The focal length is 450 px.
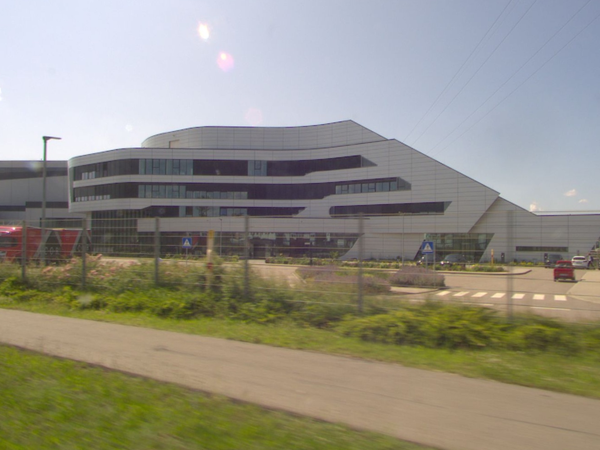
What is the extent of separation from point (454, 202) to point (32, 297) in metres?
61.6

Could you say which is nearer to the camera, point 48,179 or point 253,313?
point 253,313

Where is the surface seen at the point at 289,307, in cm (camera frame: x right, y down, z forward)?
(-20, 155, 885)

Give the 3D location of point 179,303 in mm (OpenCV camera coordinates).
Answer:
(-2446, 1538, 9212)

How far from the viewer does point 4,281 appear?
13.1 meters

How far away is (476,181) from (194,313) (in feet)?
203

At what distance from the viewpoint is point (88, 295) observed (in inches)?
428

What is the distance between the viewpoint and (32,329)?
7.67 metres

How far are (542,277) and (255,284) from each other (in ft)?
18.1

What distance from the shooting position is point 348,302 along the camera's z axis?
28.3ft

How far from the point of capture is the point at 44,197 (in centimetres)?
1626

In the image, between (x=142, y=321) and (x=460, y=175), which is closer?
(x=142, y=321)

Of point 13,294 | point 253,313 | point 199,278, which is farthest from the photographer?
point 13,294

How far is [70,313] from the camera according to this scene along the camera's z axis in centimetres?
976

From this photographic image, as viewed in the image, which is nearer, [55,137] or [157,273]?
[157,273]

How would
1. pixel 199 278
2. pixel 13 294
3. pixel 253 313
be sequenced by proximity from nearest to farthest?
pixel 253 313 → pixel 199 278 → pixel 13 294

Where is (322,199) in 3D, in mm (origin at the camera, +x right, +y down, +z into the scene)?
(4046, -4194, 78702)

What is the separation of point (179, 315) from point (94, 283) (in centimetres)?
381

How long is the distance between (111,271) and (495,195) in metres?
60.0

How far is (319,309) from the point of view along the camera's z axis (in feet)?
28.3

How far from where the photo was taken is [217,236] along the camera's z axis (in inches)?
384

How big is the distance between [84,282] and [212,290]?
411 centimetres

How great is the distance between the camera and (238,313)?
8.60 m
